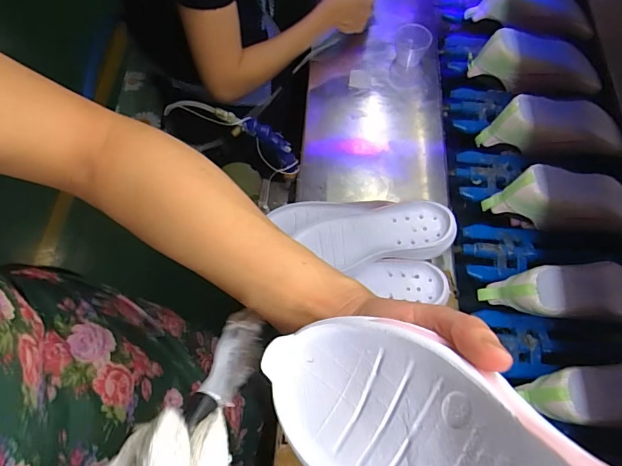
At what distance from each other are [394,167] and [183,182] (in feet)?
1.48

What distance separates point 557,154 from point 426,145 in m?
0.22

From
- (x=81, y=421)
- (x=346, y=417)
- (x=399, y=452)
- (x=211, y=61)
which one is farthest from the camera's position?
(x=211, y=61)

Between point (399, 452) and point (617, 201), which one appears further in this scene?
point (617, 201)

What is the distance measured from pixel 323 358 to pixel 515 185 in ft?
1.55

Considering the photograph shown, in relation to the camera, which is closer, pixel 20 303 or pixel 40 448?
pixel 40 448

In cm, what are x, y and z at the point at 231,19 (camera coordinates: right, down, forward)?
(-11.5, -30.9, 62.1)

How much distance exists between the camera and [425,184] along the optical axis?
656mm

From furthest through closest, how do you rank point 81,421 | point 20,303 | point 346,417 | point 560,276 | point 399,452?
point 560,276 → point 81,421 → point 20,303 → point 346,417 → point 399,452

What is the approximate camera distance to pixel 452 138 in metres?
0.75

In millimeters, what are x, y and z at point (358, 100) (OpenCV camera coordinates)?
(83, -228, 737)

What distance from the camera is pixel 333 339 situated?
247 millimetres

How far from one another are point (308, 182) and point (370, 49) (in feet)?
0.95

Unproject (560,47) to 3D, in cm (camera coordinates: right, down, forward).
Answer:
(40.5, -30.2, 69.5)

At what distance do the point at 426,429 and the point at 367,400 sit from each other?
0.04 metres

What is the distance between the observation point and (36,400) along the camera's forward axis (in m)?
0.23

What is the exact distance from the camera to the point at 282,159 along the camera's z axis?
645 millimetres

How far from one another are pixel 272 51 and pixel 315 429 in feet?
1.98

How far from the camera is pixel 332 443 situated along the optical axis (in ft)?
0.75

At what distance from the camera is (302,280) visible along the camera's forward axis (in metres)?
0.27

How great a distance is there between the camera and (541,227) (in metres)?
0.64

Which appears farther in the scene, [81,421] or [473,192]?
[473,192]

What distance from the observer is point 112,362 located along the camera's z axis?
34.0cm
